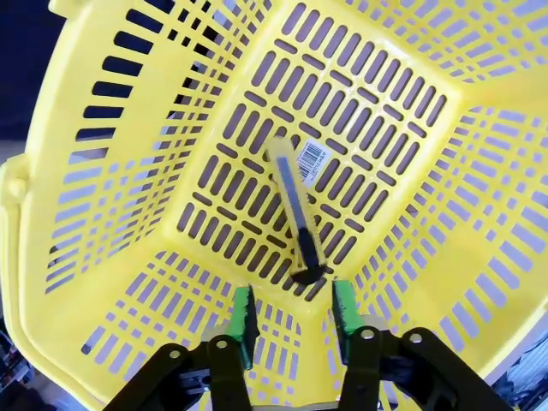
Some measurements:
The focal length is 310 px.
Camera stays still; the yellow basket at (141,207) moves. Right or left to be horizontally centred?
right
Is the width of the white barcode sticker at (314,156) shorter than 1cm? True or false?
false
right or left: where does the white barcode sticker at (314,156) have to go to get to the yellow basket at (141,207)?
left
